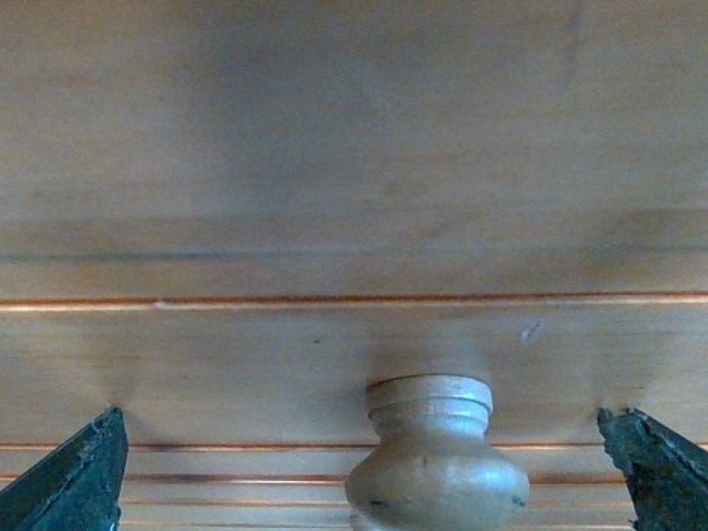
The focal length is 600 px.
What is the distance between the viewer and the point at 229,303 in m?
0.07

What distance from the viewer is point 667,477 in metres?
0.09

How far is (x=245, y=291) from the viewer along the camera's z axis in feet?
0.21

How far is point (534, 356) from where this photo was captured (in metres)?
0.08

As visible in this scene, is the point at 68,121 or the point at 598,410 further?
the point at 598,410

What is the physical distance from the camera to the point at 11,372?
3.35 inches

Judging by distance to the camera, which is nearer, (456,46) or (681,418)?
(456,46)

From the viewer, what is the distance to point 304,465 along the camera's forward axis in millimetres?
130

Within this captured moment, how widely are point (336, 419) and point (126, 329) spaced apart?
0.04 metres

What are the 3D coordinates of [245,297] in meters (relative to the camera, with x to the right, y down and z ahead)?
(-0.012, 0.004, 0.066)

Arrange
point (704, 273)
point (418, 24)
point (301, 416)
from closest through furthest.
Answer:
1. point (418, 24)
2. point (704, 273)
3. point (301, 416)

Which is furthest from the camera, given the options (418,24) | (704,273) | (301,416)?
(301,416)

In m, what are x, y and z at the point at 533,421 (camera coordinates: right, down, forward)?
(0.031, 0.027, 0.106)

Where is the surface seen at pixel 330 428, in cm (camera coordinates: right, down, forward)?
(-0.4, 2.9, 10.7)

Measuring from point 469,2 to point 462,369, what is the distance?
0.06 m

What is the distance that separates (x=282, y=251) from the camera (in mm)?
60

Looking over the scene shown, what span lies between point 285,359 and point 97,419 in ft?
0.10

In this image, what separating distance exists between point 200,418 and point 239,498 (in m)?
0.07

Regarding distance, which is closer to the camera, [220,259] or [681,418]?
[220,259]

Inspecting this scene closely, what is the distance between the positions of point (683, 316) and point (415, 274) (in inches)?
1.36

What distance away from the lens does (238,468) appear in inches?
5.23

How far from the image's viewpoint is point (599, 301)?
0.07 meters
